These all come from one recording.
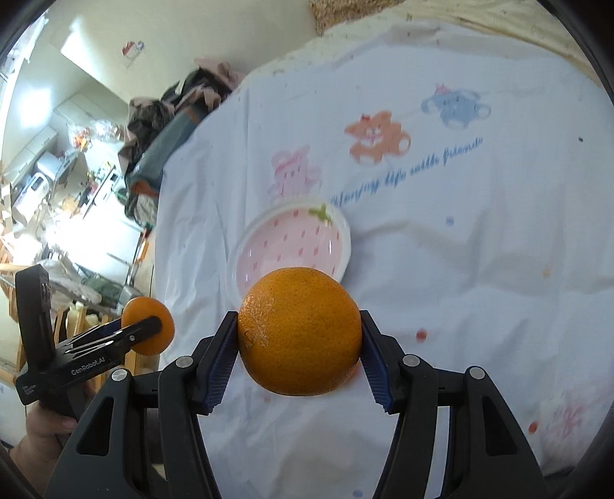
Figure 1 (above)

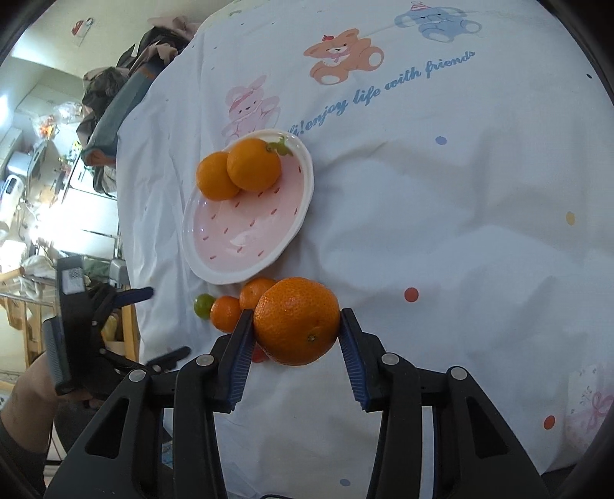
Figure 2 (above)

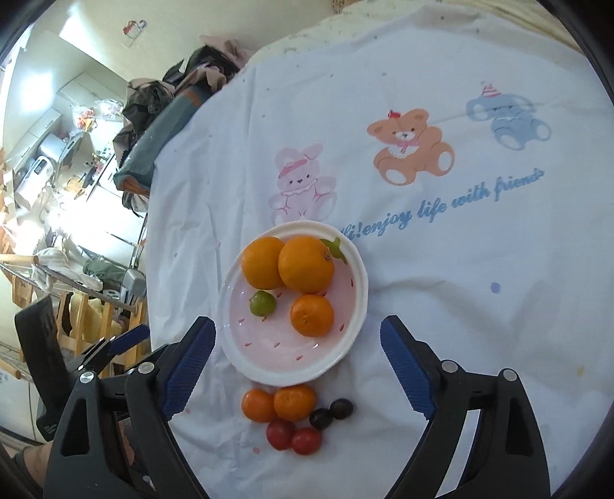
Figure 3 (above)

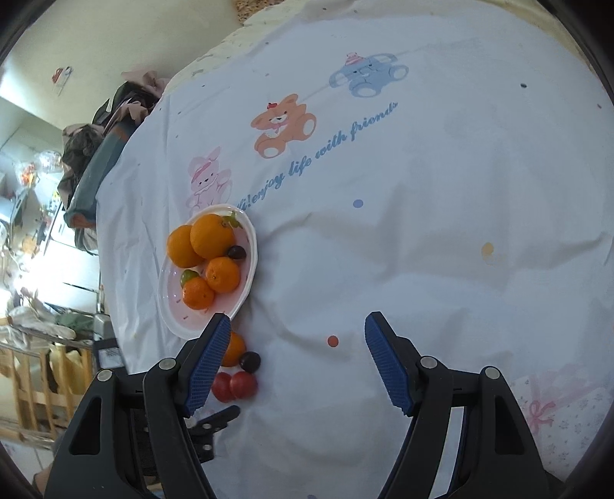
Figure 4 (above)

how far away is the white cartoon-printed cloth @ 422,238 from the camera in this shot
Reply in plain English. The estimated depth of the white cartoon-printed cloth @ 422,238 from the camera is 18.8 cm.
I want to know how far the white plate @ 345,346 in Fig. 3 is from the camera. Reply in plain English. The distance from the camera to the white plate @ 345,346 in Fig. 3 comes out to 20.5 cm.
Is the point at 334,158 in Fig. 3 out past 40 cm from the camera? No
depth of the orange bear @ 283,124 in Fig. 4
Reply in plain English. The depth of the orange bear @ 283,124 in Fig. 4 is 32.6 cm.
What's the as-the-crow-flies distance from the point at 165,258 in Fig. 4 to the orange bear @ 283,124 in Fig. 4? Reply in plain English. The direct distance between the point at 165,258 in Fig. 4 and the orange bear @ 283,124 in Fig. 4 works out to 28.8 cm.
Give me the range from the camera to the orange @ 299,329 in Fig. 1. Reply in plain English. The z-distance from the camera to the orange @ 299,329 in Fig. 1 is 8.4 cm.
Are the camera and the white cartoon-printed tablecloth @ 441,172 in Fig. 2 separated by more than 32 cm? No
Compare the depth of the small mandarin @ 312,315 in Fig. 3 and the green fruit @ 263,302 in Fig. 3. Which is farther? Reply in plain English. Checking the small mandarin @ 312,315 in Fig. 3 against the green fruit @ 263,302 in Fig. 3, the farther from the camera turns out to be the green fruit.
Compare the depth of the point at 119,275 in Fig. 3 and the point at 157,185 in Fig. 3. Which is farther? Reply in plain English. Between the point at 119,275 in Fig. 3 and the point at 157,185 in Fig. 3, the more distant from the lens is the point at 119,275 in Fig. 3.
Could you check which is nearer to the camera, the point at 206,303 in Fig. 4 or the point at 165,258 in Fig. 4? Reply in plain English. Between the point at 206,303 in Fig. 4 and the point at 165,258 in Fig. 4, the one more in the foreground is the point at 206,303 in Fig. 4.
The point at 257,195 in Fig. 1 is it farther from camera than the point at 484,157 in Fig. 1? Yes
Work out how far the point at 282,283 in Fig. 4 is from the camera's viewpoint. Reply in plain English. The camera sees the point at 282,283 in Fig. 4 at a depth of 25.1 cm.
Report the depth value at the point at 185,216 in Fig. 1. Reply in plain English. The distance from the camera to the point at 185,216 in Fig. 1 is 53.1 cm.
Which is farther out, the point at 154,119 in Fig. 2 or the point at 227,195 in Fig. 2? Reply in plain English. Measured from the camera, the farther of the point at 154,119 in Fig. 2 and the point at 227,195 in Fig. 2 is the point at 154,119 in Fig. 2.
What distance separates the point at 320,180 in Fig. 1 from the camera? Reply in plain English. The camera sees the point at 320,180 in Fig. 1 at a depth of 37.9 cm.
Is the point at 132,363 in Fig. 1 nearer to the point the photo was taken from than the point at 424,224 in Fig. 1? No
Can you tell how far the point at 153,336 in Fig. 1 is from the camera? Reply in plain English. The point at 153,336 in Fig. 1 has a depth from the camera of 19.3 cm.
